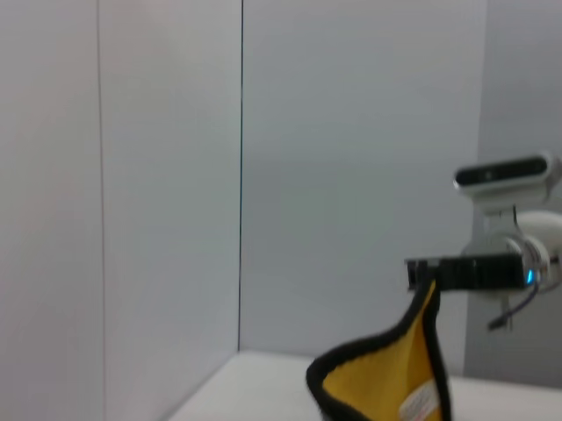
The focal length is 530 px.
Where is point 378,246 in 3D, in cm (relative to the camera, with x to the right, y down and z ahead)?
(16.6, 5.5, 86.3)

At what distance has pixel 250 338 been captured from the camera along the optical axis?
0.936 metres

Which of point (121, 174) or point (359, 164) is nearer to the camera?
point (121, 174)

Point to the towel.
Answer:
[386, 380]

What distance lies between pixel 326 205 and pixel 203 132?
24.1cm

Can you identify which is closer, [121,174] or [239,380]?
[121,174]

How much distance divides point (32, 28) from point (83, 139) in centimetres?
10.8

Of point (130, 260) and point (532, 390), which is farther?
point (532, 390)

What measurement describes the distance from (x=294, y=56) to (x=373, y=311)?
1.421 ft

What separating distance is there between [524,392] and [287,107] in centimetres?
56.5

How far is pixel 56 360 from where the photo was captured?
489 mm

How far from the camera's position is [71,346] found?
0.508 meters

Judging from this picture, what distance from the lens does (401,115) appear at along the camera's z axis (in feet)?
2.717

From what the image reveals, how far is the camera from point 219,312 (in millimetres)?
848

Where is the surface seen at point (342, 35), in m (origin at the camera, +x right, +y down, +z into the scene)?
(0.104, -0.276, 0.836)

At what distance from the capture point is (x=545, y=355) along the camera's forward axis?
827mm

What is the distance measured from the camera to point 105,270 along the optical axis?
1.815ft

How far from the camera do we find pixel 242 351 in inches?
36.41
